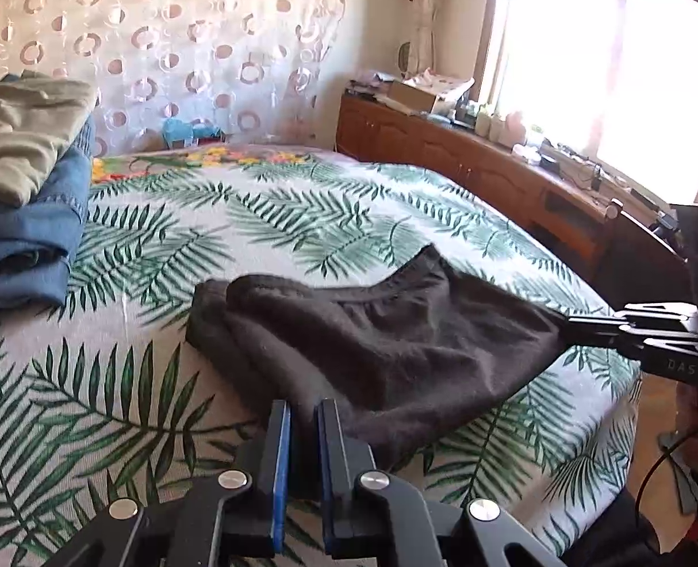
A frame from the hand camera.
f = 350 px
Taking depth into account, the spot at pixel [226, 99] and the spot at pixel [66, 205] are 1989 mm apart.
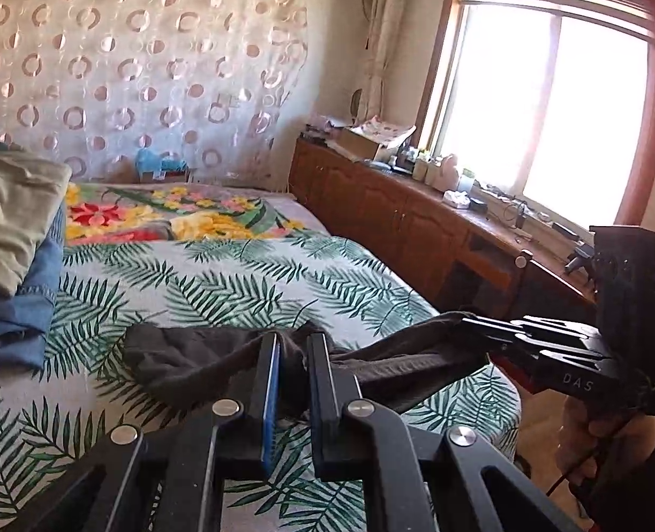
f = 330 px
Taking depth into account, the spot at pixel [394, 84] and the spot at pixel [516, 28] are 994 mm apart.
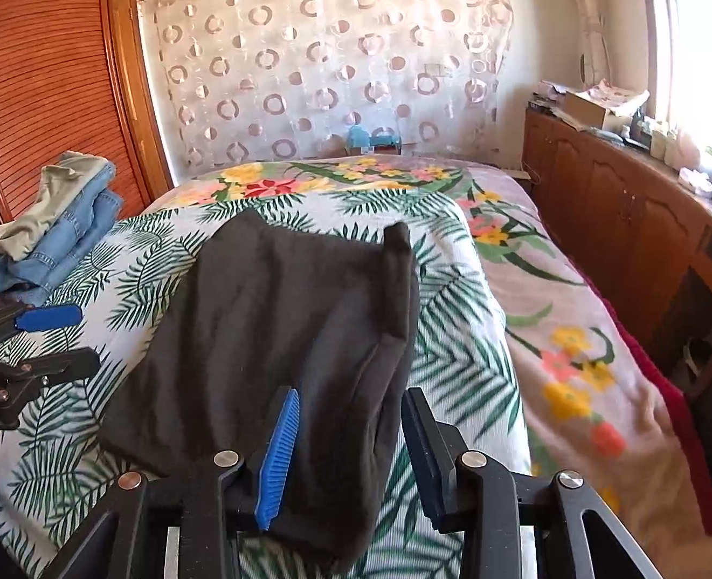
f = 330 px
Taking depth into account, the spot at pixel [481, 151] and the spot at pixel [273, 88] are 1359 mm apart.
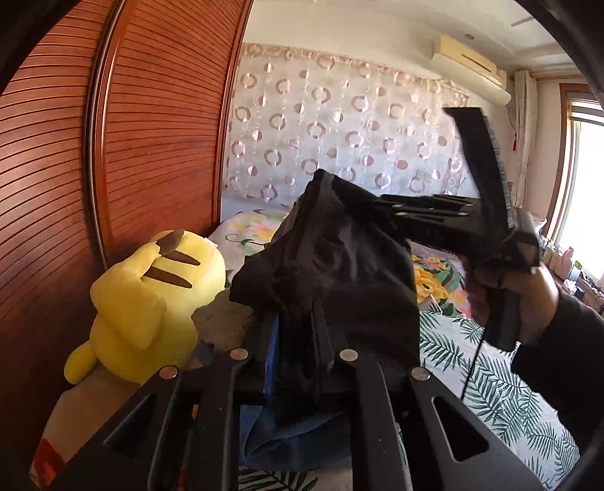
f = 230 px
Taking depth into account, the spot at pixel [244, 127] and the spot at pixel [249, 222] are 1125 mm apart.
